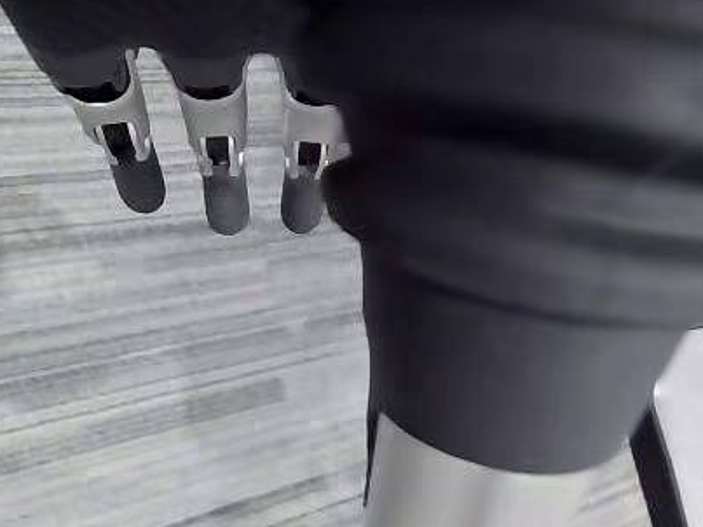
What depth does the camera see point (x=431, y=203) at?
approx. 2.4 inches
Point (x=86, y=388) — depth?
approx. 21.0 inches
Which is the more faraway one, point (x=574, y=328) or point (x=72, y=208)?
point (x=72, y=208)
